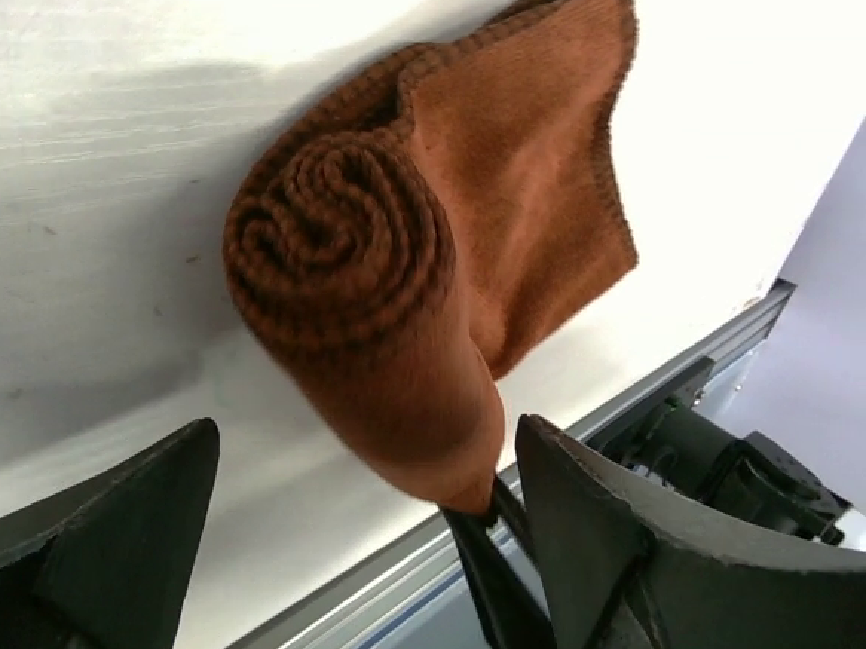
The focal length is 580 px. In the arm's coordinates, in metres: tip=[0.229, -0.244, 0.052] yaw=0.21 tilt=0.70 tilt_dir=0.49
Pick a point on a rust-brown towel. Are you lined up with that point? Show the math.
Rust-brown towel: pixel (431, 219)
Spot straight below the gripper: (368, 422)
Offset right in the picture ≈ 0.017 m
Offset up in the picture ≈ 0.053 m
Picture right, in the arm's axes = (cos(yaw), sin(yaw)) = (cos(0.21), sin(0.21)) = (0.978, 0.208)
Picture up, in the arm's axes = (-sin(yaw), cos(yaw)) = (-0.208, 0.978)
Move = offset right * picture right + offset up * picture up = 0.017 * (0.978, 0.208) + 0.053 * (-0.208, 0.978) = (0.006, 0.055) m
Goal = tip + move = (0.229, -0.244) + (0.006, 0.055) = (0.235, -0.189) m
Length of the move = sqrt(0.006^2 + 0.055^2) = 0.055 m
Lined up (within 0.02 m)? 0.055 >= 0.02, so no
